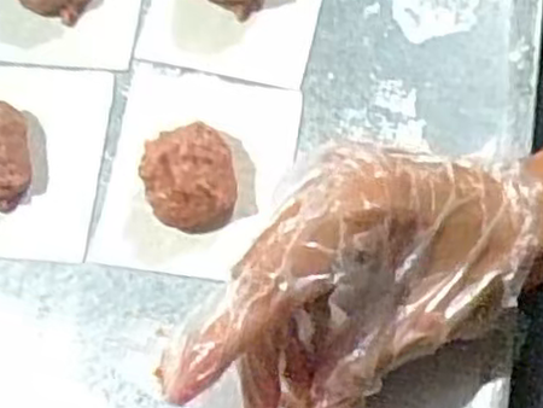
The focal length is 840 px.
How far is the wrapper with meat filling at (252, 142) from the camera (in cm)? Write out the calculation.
Opposite edges: (212, 75), (175, 275)
True size ≈ 8.0 cm
Apparent size = √((212 - 175)² + (275 - 75)²) = 203 px
Distance from the camera = focal length × true size / apparent size = 840 × 8.0 / 203 = 33.1 cm
